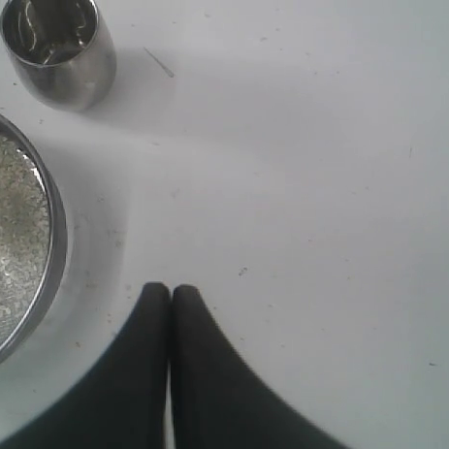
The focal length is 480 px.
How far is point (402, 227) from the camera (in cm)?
37.4
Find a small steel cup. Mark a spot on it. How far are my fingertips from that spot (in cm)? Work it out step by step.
Where the fingertips would meet: at (173, 341), depth ≈ 12.0 cm
Small steel cup: at (56, 39), depth ≈ 40.3 cm
Ahead = object depth − fingertip depth = 40.3 − 12.0 = 28.3 cm
Right of the fingertips ≈ -9.9 cm
Down from the fingertips ≈ -17.9 cm
Straight-line distance = √(ahead² + right² + down²) = √(28.3² + (-9.9)² + (-17.9)²) = 34.9 cm
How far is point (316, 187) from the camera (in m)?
0.39
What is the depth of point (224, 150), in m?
0.40
